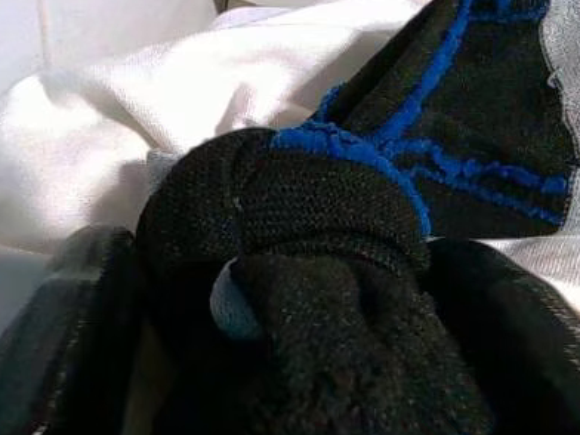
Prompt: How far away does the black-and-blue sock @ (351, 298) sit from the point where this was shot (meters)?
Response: 0.066

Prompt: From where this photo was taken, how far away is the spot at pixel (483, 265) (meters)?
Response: 0.087

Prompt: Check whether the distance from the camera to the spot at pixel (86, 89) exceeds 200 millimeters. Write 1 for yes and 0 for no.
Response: 0

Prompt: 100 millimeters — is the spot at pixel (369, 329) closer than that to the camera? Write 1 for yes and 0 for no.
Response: 1

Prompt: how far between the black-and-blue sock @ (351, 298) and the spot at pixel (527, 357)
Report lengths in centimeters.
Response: 2.1

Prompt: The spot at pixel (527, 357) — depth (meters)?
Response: 0.069

